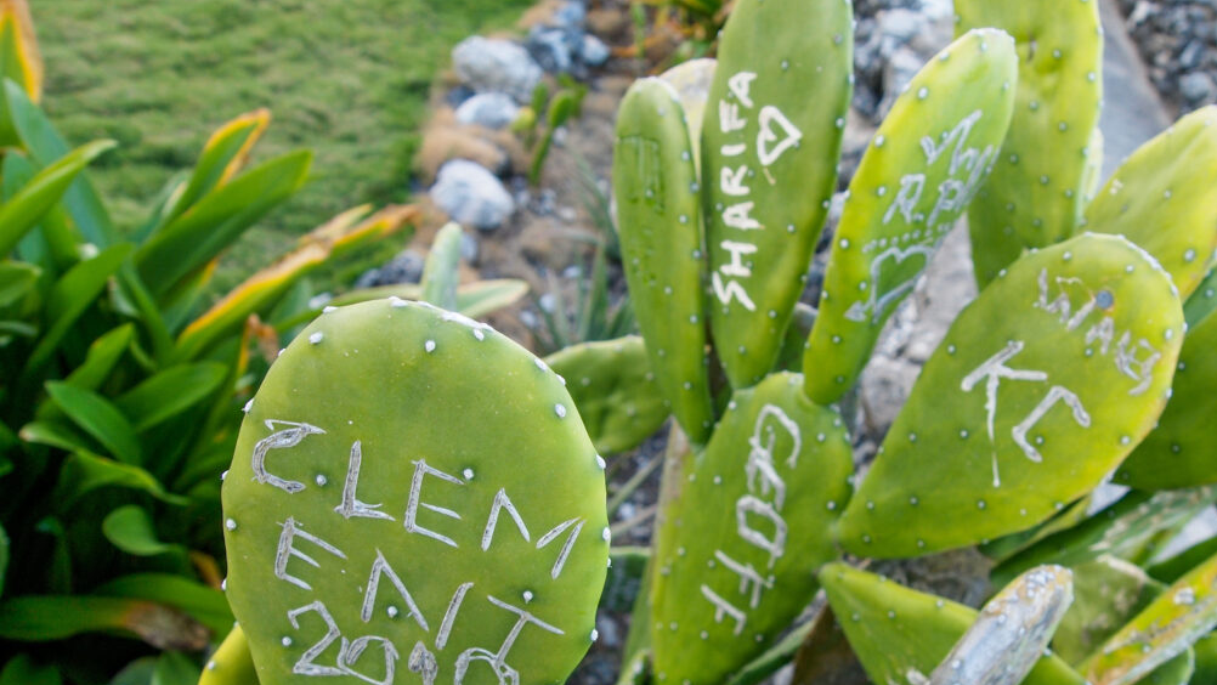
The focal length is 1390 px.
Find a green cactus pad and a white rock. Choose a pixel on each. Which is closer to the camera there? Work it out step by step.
Green cactus pad: at (411, 554), depth ≈ 71.8 cm
White rock: at (496, 67), depth ≈ 246.7 cm
Compare the depths: 71.8 < 246.7
Answer: green cactus pad
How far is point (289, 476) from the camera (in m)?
0.71
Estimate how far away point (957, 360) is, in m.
0.92
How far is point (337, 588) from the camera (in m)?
0.73
